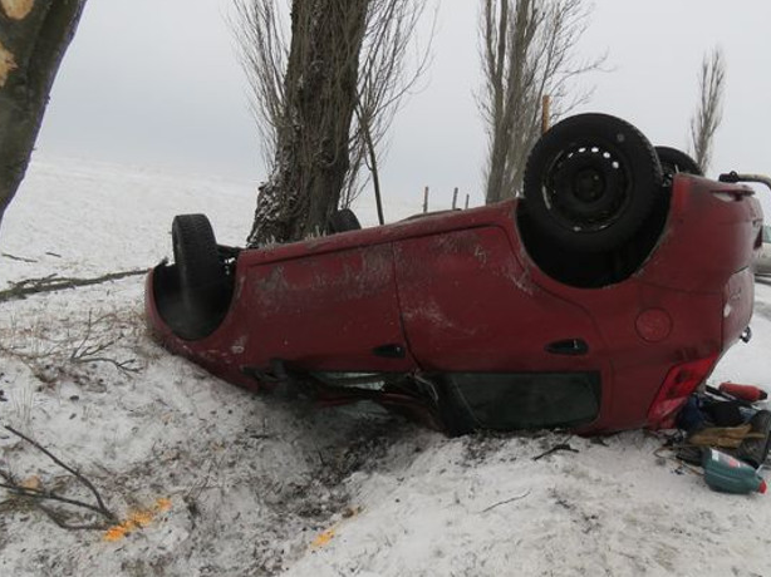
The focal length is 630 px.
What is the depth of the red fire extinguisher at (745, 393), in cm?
367.8
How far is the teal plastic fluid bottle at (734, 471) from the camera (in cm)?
252.3
